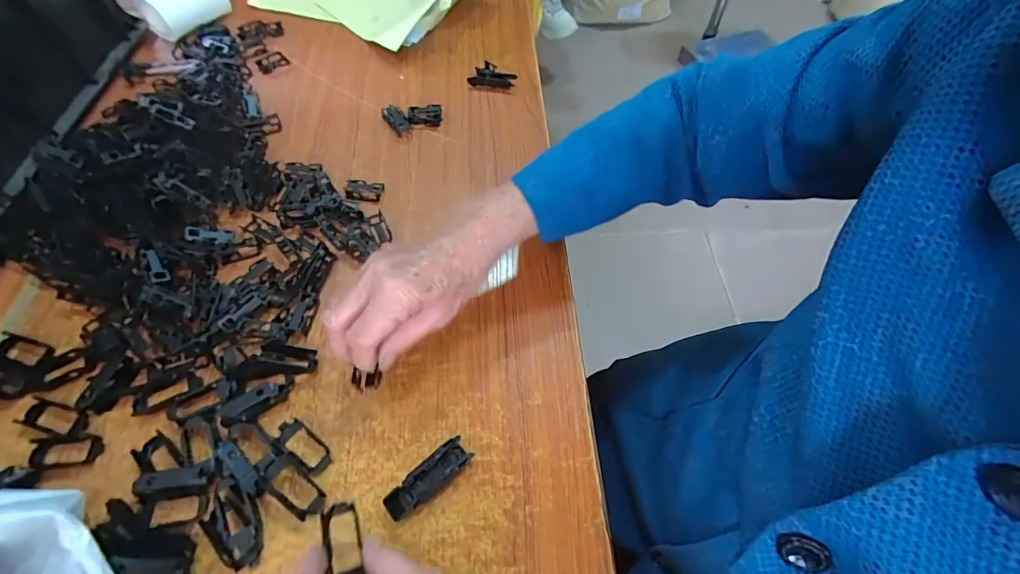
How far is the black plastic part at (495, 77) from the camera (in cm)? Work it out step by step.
Endpoints: (466, 79), (514, 84)
Real size ≈ 6.3 cm
Size in pixels = √((514 - 466)² + (84 - 79)²) = 48 px
Focal length ≈ 440 px
Distance = focal length · real size / size in pixels = 440 · 6.3 / 48 = 57.8 cm
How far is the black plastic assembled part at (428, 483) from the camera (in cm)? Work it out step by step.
Endpoints: (389, 515), (465, 448)
Real size ≈ 7.4 cm
Size in pixels = √((465 - 389)² + (515 - 448)²) = 101 px
Distance = focal length · real size / size in pixels = 440 · 7.4 / 101 = 32.2 cm
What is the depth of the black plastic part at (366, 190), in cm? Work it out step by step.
Endpoints: (344, 187), (384, 191)
Real size ≈ 4.4 cm
Size in pixels = √((384 - 344)² + (191 - 187)²) = 40 px
Distance = focal length · real size / size in pixels = 440 · 4.4 / 40 = 48.4 cm
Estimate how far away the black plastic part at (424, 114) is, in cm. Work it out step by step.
Endpoints: (407, 114), (442, 114)
Real size ≈ 4.3 cm
Size in pixels = 442 - 407 = 35 px
Distance = focal length · real size / size in pixels = 440 · 4.3 / 35 = 54.1 cm
